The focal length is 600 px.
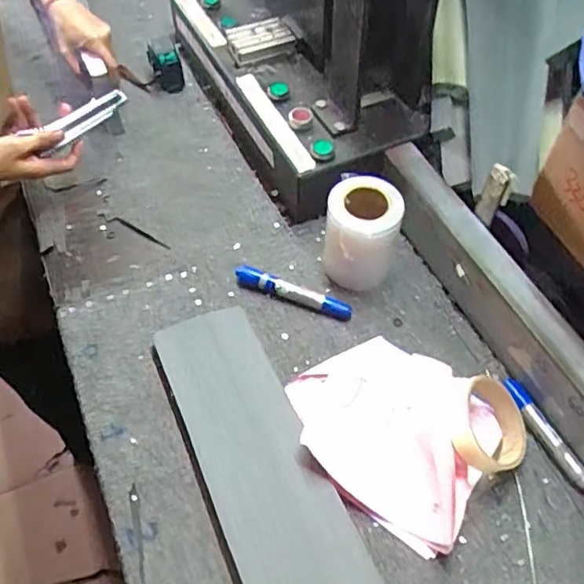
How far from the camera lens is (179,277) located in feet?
2.224

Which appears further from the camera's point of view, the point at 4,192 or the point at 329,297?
the point at 4,192

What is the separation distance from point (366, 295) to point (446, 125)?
0.216m

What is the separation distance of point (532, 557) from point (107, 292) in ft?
1.622

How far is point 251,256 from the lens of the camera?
0.701m

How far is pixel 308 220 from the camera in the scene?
71.5 cm

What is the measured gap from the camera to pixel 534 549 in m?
0.518

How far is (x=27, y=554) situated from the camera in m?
1.334

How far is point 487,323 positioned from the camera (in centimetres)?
61.5

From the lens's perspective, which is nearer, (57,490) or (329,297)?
(329,297)

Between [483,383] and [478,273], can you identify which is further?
[478,273]

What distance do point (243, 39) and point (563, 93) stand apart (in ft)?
1.247

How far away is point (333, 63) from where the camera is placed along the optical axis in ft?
2.244

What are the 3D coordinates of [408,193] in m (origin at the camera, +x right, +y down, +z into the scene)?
(0.131, -0.110, 0.669)

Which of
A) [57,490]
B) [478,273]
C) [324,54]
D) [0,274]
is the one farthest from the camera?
[57,490]

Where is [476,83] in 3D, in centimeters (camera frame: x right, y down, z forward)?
(20.2, -22.8, 65.3)

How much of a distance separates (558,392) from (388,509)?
195mm

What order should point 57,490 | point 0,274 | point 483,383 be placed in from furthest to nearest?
point 57,490, point 0,274, point 483,383

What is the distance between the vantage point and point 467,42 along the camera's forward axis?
26.00 inches

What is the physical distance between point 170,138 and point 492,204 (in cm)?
44.2

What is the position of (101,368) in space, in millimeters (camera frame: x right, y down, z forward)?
(-195, 78, 611)

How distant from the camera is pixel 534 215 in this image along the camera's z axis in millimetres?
628

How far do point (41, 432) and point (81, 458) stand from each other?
0.193 meters
